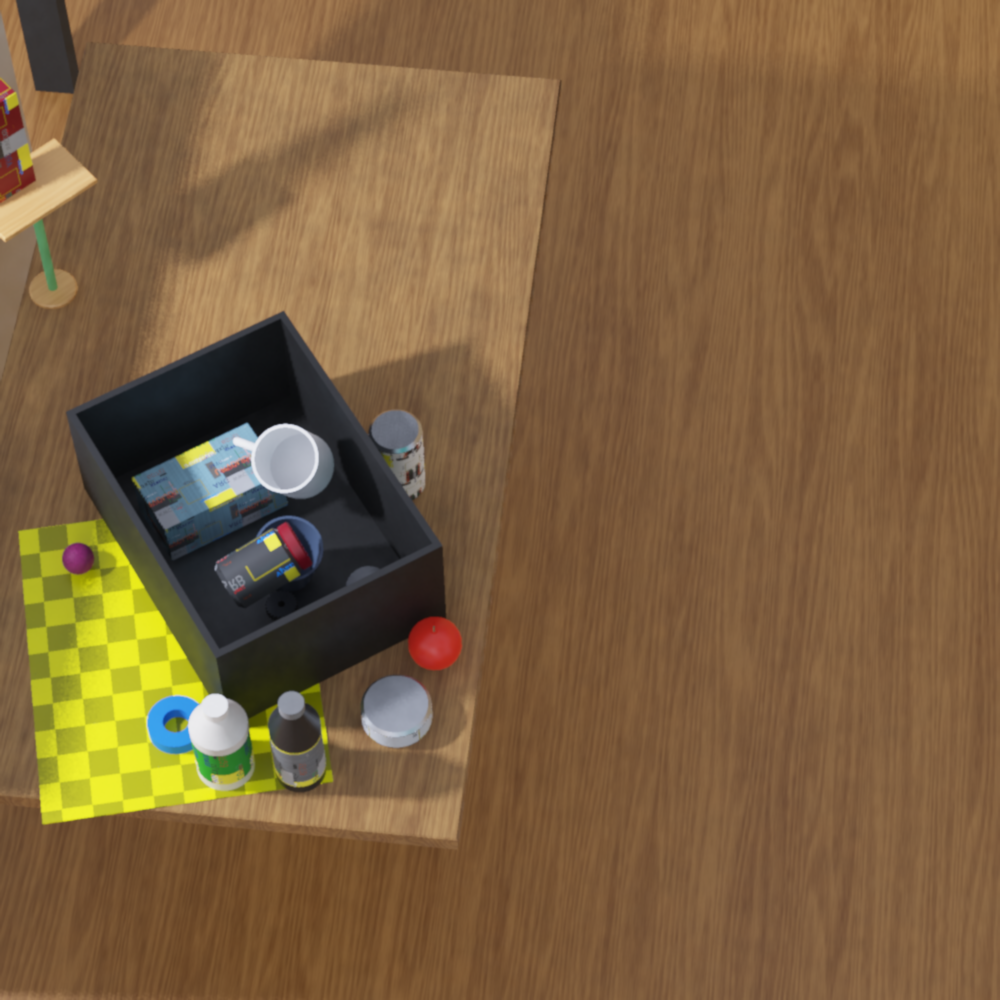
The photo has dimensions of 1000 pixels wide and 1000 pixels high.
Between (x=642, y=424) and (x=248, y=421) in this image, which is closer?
(x=248, y=421)

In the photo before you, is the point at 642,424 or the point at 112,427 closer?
the point at 112,427

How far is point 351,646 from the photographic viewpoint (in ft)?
11.590

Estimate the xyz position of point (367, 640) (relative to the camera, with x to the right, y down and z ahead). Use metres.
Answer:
(-0.160, 0.169, 3.542)

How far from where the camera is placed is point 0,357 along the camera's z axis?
4287 mm

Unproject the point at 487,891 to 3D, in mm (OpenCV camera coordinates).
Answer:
(-17, 542, 4068)

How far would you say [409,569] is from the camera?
3465 millimetres

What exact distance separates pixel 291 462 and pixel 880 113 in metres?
1.593

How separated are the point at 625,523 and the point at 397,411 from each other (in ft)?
2.747

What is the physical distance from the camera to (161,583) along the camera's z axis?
3.499 metres

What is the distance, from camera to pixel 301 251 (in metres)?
3.919

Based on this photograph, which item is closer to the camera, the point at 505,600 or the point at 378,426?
the point at 378,426

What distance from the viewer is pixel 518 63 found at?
4884 millimetres

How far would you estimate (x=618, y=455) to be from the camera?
4458mm

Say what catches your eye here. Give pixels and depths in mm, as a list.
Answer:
- ball (78,558): 3617 mm
- box (204,494): 3622 mm

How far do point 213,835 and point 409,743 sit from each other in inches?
27.69

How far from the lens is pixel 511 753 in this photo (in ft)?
13.727

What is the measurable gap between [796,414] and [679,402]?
0.180 meters
